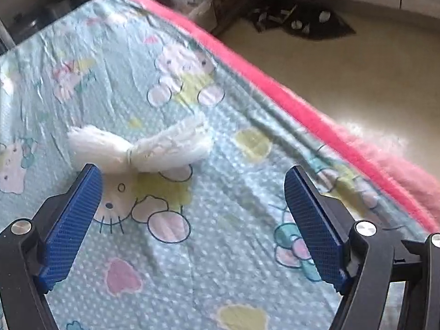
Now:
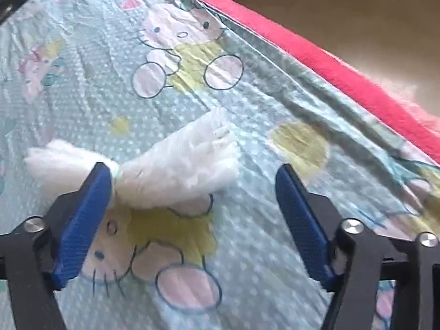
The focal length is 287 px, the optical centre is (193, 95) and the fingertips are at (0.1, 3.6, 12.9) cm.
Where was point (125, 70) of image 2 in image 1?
[143, 87]
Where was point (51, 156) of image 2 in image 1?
[87, 133]
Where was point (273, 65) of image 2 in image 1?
[245, 93]
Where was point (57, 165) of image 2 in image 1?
[91, 139]
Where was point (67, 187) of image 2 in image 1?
[95, 155]
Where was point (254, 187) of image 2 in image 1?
[220, 165]
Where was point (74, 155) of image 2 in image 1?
[104, 135]
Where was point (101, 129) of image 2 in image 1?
[121, 124]
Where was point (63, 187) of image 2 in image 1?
[92, 156]
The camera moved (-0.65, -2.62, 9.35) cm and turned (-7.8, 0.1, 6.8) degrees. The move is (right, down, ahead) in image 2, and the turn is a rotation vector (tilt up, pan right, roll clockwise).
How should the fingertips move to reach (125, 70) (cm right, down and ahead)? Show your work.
Same point in image 1: (143, 87)
Lens distortion: small
Without the rotation = (143, 87) rotated by (7.8, -0.1, -6.8) degrees = (139, 54)
Parallax in y = 54 - 70 = -16 px
Pixels from centre = 54 - 95 = -41 px
Depth = (focal length * move down - pixels from centre * move ahead) / parallax = (287 * (-2.62) - (-41) * 9.35) / (-16) = (-751.94 - (-383.35)) / (-16) = -368.59 / (-16) = 23.0 cm
Right of the camera: about -5.6 cm
Down from the camera: about -2.1 cm
Offset = (right, down, depth) - fingertips = (-5.6, -2.1, 23.0) - (0.1, 3.6, 12.9) = (-5.7, -5.7, 10.1) cm
Between the fingers? no
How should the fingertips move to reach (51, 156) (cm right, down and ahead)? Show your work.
Same point in image 1: (87, 133)
Lens distortion: significant, but it mostly cancels in the depth
Without the rotation = (87, 133) rotated by (7.8, -0.1, -6.8) degrees = (91, 106)
Parallax in y = 106 - 156 = -50 px
Pixels from centre = 106 - 95 = 11 px
Depth = (focal length * move down - pixels from centre * move ahead) / parallax = (287 * (-2.62) - 11 * 9.35) / (-50) = (-751.94 - 102.85) / (-50) = -854.79 / (-50) = 17.1 cm
Right of the camera: about -9.4 cm
Down from the camera: about 4.1 cm
Offset = (right, down, depth) - fingertips = (-9.4, 4.1, 17.1) - (0.1, 3.6, 12.9) = (-9.5, 0.5, 4.2) cm
Between the fingers? no
